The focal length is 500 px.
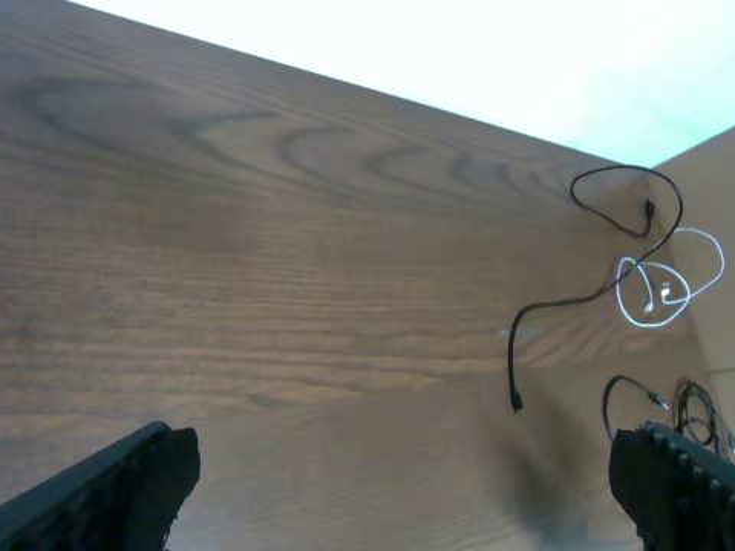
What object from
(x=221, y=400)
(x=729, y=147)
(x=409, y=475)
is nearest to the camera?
(x=221, y=400)

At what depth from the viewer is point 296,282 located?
1.530 ft

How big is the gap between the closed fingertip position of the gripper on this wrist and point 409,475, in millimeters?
403

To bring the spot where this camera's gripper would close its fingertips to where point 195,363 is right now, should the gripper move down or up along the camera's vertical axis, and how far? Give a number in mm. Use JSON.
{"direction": "down", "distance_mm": 34}

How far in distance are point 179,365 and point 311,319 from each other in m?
0.120

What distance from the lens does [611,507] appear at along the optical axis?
606 millimetres

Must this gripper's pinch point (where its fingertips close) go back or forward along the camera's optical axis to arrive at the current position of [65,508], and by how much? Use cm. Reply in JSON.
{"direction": "back", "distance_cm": 2.7}

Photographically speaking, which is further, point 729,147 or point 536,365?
point 729,147

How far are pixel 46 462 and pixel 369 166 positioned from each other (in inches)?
15.45

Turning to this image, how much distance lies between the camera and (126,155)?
0.419 m

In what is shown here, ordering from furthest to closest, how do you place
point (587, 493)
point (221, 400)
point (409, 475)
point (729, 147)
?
1. point (729, 147)
2. point (587, 493)
3. point (409, 475)
4. point (221, 400)

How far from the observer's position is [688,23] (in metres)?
0.566

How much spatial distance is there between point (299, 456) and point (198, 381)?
0.338 feet

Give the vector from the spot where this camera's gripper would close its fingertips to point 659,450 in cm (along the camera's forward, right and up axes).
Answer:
(-1.3, 4.4, 0.3)

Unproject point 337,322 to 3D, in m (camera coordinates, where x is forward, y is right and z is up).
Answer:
(0.477, -0.027, -0.044)

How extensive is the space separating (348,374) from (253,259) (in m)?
0.135

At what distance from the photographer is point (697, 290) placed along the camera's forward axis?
0.886 meters

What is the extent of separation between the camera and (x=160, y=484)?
9.1 cm

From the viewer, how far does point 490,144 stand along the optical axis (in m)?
0.701

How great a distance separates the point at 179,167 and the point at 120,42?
0.122 metres

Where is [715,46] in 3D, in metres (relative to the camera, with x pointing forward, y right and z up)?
(0.616, 0.460, 0.303)

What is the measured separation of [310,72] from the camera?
1.821 ft

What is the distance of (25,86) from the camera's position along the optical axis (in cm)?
39.5

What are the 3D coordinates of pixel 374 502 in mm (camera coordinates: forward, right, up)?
(439, 7, -201)

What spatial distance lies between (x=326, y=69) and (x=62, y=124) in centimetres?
27.3

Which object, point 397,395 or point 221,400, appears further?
point 397,395

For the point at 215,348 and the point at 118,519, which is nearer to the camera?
the point at 118,519
